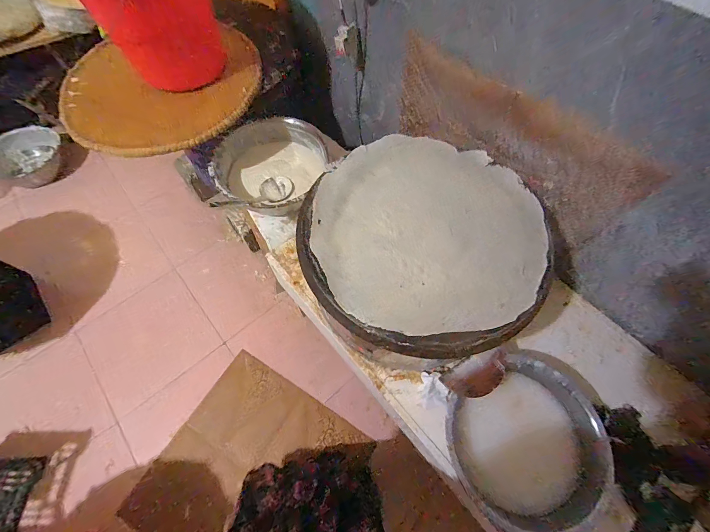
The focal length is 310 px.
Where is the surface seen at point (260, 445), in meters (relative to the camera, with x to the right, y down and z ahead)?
(-0.383, 0.730, 1.244)

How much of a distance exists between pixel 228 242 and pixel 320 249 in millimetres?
1197

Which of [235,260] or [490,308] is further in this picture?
[235,260]

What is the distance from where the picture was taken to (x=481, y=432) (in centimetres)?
77.0

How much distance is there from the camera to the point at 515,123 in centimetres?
75.3

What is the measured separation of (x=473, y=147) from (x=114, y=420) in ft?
5.803

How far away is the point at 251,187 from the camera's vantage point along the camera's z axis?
1050 millimetres

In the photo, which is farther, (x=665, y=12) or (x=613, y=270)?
(x=613, y=270)

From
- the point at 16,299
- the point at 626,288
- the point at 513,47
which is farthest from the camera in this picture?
the point at 16,299

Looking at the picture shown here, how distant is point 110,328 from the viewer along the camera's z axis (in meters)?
1.509

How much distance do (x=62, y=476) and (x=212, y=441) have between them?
1.836 feet

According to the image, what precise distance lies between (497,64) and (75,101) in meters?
1.249

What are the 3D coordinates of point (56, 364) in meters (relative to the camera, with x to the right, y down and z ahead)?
(-1.361, 0.446, 1.396)

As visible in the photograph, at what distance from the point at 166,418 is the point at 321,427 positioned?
2.335ft

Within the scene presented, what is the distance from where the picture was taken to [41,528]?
109.6cm

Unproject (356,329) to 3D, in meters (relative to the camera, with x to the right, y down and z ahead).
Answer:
(0.003, 0.122, 0.591)

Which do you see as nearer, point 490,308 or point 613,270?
point 490,308

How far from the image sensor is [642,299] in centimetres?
73.8

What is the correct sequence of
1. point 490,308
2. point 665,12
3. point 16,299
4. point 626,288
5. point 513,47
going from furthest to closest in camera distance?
point 16,299, point 626,288, point 513,47, point 490,308, point 665,12

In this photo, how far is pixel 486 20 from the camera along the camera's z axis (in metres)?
0.671

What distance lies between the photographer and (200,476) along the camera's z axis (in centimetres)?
119.5

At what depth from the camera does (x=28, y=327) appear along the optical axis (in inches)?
55.72

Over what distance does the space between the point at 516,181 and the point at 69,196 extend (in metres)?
2.687
